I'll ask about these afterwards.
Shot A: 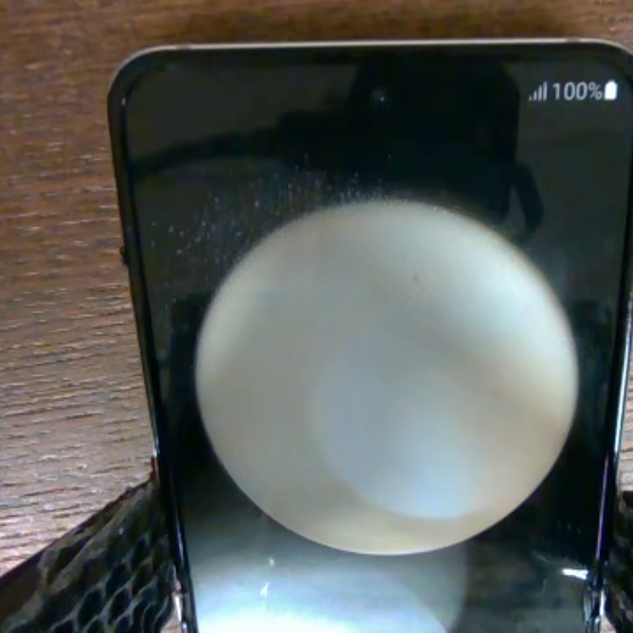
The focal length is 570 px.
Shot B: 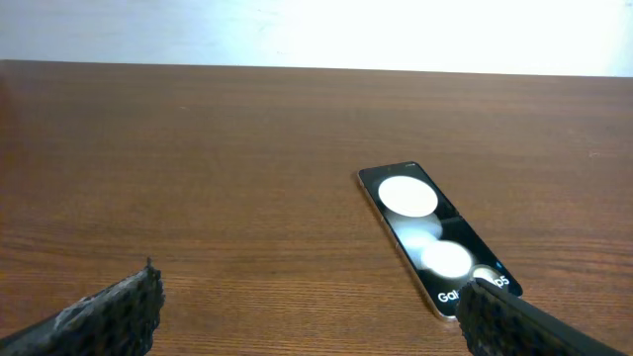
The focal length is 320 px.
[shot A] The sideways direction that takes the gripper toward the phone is right.
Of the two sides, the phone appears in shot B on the right.
